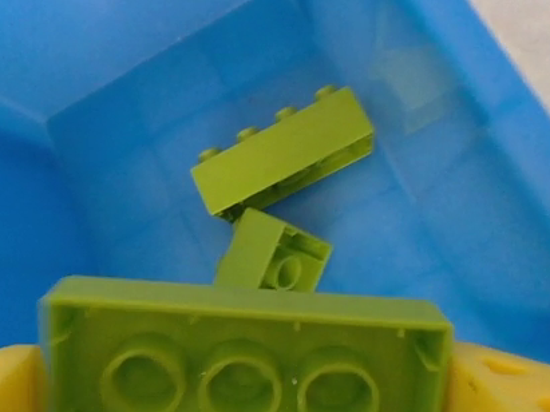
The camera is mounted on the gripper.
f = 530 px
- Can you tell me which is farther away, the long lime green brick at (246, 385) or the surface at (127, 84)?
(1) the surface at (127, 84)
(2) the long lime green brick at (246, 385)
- (1) the surface at (127, 84)
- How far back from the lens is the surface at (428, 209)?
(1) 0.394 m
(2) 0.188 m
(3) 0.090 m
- (2) 0.188 m
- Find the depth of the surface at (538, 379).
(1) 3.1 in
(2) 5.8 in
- (1) 3.1 in
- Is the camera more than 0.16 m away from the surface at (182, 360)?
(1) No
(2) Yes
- (1) No
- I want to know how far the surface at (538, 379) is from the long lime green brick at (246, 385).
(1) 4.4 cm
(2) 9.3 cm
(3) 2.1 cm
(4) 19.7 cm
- (1) 4.4 cm
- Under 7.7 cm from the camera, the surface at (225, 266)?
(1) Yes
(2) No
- (2) No
